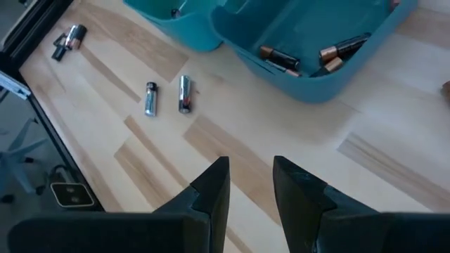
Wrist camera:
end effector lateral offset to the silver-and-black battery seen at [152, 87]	115 mm left.
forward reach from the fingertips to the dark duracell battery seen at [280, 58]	168 mm.
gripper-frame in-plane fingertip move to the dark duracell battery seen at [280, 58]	49 mm right / 39 mm up.
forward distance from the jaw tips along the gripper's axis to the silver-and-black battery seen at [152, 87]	225 mm.
